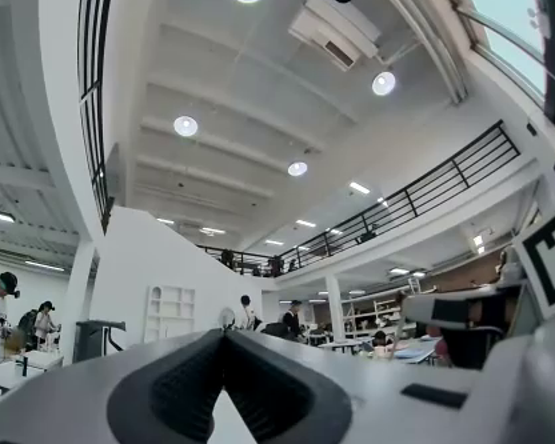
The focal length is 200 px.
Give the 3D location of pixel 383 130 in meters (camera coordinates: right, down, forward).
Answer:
(3.257, -2.699, 5.762)

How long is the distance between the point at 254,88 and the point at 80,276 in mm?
5929

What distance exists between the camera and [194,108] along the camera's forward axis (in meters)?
5.111

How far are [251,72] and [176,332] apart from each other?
6488 mm

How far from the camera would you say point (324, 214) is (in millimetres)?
9782

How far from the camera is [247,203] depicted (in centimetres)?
961.4

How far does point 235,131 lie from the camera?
6139 millimetres

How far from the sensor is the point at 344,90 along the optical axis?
5.150 metres

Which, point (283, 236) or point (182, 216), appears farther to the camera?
point (283, 236)

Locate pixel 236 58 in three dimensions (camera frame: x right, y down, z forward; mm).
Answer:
(-730, -3885, 3974)

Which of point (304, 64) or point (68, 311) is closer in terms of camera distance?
point (68, 311)

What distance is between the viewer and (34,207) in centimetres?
176.2

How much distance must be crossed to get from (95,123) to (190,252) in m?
3.560

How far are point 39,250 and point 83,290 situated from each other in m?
3.432

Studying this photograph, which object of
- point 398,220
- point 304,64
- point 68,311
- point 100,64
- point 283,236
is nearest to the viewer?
point 100,64

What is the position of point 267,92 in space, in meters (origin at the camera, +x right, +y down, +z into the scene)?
(-0.122, -3.559, 5.106)

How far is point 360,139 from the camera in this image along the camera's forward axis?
6312 millimetres

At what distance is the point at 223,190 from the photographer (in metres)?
8.448

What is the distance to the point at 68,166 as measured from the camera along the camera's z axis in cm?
127.0

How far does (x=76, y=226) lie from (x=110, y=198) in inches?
98.57

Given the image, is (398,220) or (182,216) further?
(182,216)

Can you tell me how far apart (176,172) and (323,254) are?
20.768 ft

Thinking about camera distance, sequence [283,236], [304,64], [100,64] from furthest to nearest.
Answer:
[283,236], [304,64], [100,64]
